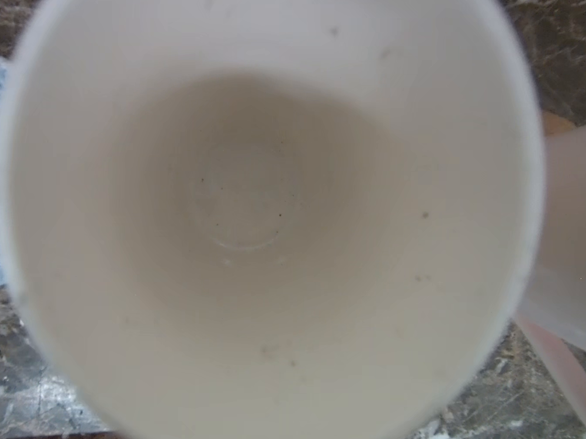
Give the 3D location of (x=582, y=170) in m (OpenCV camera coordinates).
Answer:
(0.085, -0.014, 0.102)

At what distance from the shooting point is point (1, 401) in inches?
5.12

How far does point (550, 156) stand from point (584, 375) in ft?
0.28

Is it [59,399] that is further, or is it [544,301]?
[59,399]

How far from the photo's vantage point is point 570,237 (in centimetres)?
9.9

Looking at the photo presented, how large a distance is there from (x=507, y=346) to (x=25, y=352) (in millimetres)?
274

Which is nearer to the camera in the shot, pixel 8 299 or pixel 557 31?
pixel 8 299

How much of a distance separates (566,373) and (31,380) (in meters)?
0.25

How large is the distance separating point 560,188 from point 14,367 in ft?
0.79

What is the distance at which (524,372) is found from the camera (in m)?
0.20

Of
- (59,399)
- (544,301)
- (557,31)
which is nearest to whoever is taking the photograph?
(544,301)

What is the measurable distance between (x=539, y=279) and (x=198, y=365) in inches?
4.45

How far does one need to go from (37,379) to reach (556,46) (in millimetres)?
325

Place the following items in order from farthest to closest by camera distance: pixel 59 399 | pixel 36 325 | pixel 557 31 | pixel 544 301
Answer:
pixel 557 31 → pixel 59 399 → pixel 544 301 → pixel 36 325

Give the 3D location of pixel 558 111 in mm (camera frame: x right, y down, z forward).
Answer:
(146, -56, 189)

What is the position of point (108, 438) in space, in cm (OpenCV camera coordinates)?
(-10.1, 11.2, 14.5)

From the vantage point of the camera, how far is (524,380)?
0.20m

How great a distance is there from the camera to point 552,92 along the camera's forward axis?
0.19 meters

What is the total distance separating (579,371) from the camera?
5.37 inches

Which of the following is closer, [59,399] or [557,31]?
[59,399]

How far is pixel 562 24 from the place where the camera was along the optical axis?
0.600 ft

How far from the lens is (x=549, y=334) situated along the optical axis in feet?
0.48

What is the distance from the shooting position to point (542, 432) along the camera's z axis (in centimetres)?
21.3
